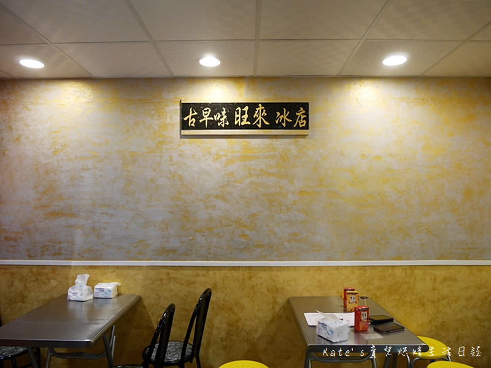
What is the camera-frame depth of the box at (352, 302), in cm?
227.1
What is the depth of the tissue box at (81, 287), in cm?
257.4
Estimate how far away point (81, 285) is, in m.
2.524
